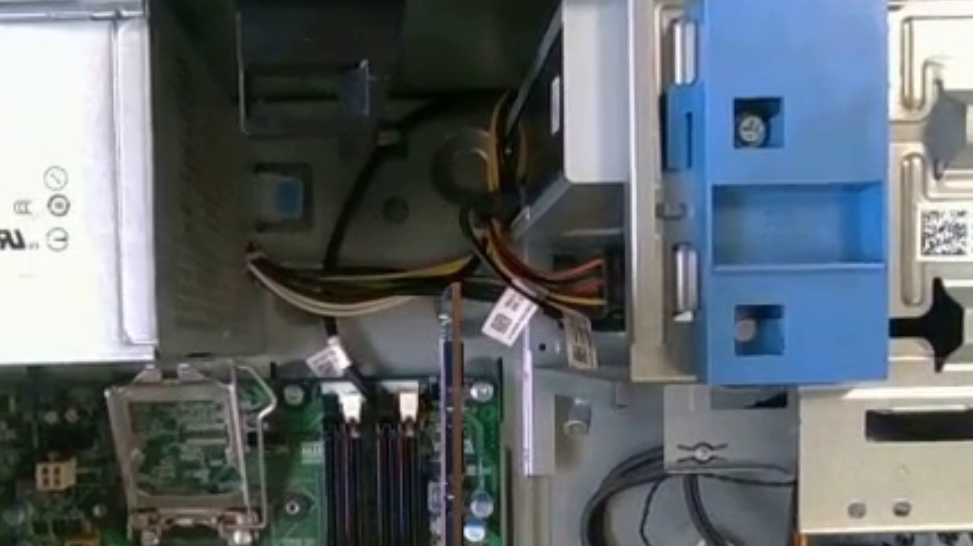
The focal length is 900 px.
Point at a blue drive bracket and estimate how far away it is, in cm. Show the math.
Position in the image: (778, 135)
Opposite edges: (667, 188), (885, 188)
Apparent size = 885 - 667 = 218 px
Actual size ≈ 4.4 cm
Depth = focal length × actual size / apparent size = 900 × 4.4 / 218 = 18.2 cm
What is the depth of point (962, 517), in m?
0.20
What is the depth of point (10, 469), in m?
0.34
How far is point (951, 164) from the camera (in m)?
0.19
